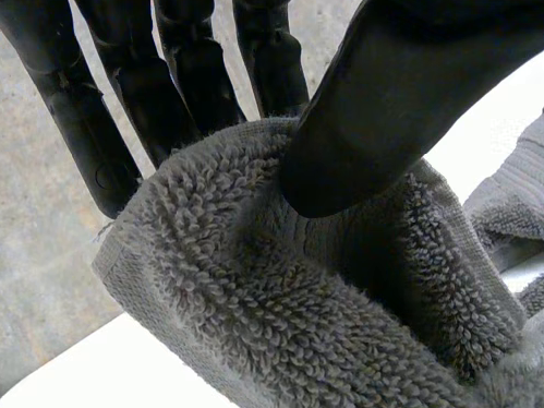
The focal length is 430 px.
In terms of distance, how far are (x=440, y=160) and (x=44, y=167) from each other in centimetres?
54.0

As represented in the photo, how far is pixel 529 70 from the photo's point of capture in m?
0.687

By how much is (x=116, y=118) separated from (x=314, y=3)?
0.364 metres

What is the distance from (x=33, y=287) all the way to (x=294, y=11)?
57.9cm

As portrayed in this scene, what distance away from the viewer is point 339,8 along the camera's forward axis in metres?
0.709

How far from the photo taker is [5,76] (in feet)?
1.848

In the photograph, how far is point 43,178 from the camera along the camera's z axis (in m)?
0.588

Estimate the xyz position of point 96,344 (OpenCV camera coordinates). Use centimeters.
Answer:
(-24.5, 19.6, 58.0)

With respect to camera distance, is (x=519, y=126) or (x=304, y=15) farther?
(x=304, y=15)

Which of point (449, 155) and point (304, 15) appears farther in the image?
point (304, 15)

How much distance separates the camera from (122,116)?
0.614 meters

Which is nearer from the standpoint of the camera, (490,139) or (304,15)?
(490,139)

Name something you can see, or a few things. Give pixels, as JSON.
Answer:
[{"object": "towel", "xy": [312, 370]}]

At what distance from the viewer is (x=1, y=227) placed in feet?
1.888

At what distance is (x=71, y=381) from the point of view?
0.516 metres

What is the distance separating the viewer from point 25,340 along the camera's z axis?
59.6cm

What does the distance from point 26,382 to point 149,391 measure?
278mm

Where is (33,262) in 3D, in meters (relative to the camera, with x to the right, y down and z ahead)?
(-0.343, 0.084, 0.592)
